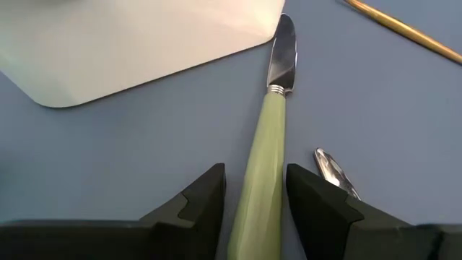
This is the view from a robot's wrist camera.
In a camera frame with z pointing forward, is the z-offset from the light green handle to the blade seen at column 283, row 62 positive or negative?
positive
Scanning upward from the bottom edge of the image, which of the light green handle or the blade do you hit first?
the light green handle
